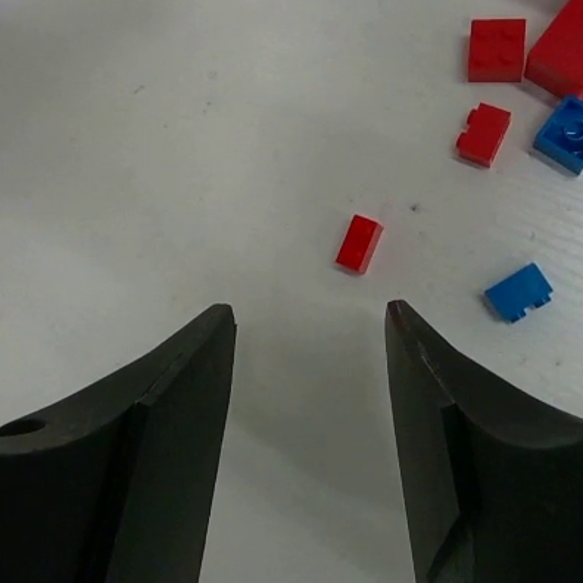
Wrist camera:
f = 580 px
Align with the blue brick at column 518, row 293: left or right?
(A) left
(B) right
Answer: B
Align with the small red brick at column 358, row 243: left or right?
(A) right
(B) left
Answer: A
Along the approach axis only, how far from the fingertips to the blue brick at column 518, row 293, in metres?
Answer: 0.010 m
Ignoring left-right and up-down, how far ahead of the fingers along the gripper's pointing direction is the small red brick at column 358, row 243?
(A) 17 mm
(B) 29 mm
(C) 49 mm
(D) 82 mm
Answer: B
